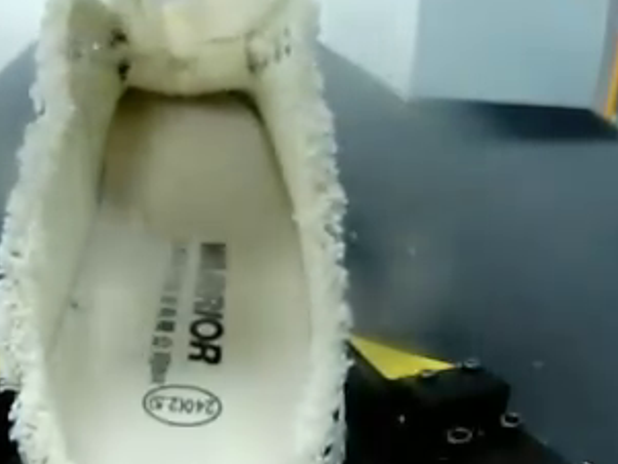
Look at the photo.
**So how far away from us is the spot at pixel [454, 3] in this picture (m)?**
Around 0.312 m

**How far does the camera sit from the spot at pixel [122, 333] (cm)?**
Around 10.0 cm

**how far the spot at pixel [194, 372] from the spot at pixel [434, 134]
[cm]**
Around 25.5 cm

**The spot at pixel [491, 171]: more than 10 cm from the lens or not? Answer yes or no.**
Yes

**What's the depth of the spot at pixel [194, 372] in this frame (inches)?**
Around 3.8 in

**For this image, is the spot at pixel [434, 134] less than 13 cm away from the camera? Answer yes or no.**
No

